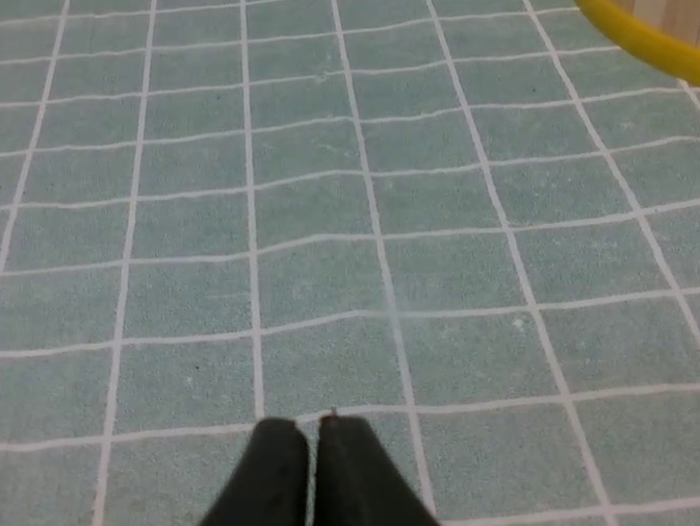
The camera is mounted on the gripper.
* **the spot at x=313, y=10 depth estimate (m):** 0.483
* **d(the spot at x=222, y=222, the spot at x=182, y=89) (m):** 0.100
* **point-to-point distance the spot at x=227, y=373–the spot at x=377, y=98 (m):** 0.169
* **the spot at x=377, y=98 depth from viewpoint (m):** 0.422
